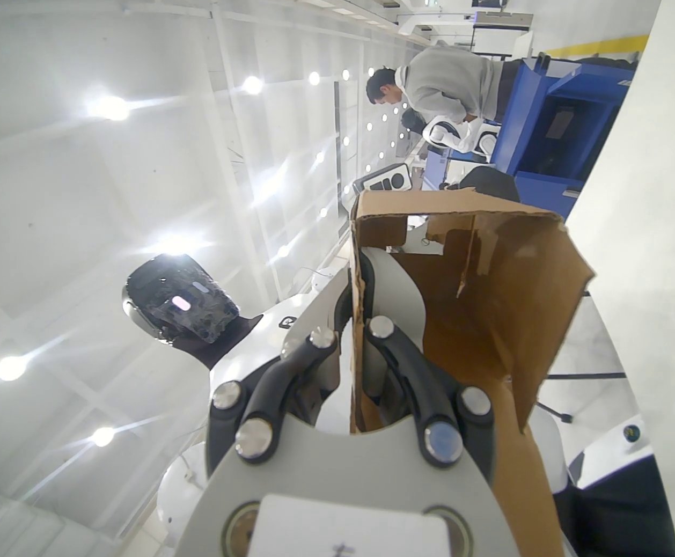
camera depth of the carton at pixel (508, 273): 0.14 m
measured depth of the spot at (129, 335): 3.46 m
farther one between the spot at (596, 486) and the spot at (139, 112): the spot at (139, 112)
